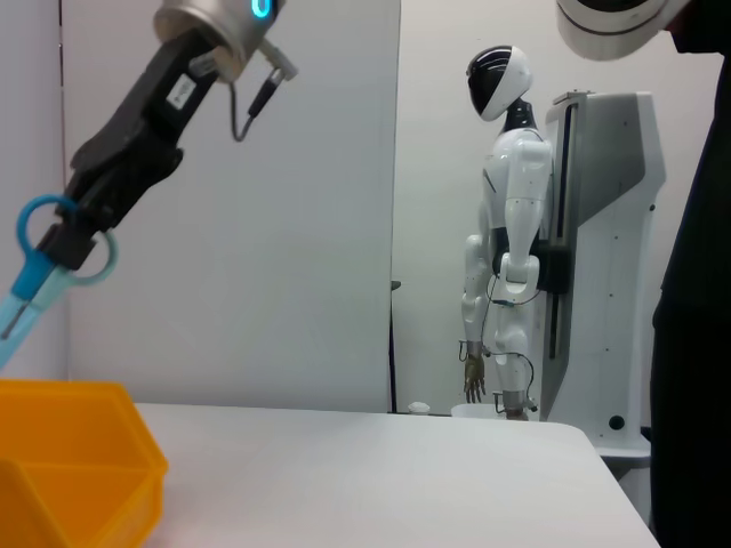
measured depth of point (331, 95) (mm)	809
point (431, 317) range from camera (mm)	2692
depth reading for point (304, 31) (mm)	799
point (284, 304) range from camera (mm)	851
